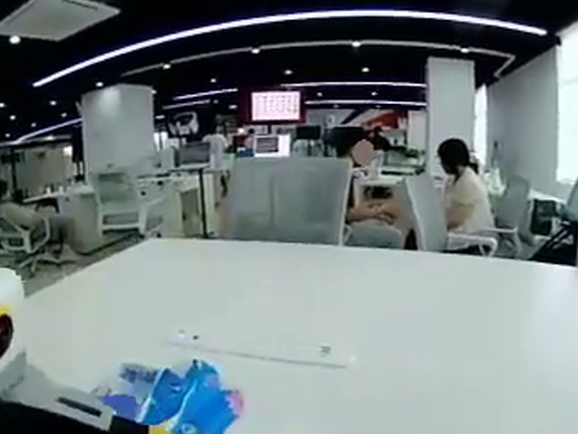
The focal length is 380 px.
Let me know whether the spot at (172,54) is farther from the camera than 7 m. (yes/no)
No.
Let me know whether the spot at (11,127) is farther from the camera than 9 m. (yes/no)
No.
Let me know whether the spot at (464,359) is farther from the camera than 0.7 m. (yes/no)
No.
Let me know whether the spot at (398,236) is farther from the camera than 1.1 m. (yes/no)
Yes.
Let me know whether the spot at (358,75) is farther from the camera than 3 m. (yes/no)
Yes.
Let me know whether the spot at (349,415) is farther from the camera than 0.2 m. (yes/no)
Yes.
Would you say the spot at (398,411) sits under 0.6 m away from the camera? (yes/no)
Yes.
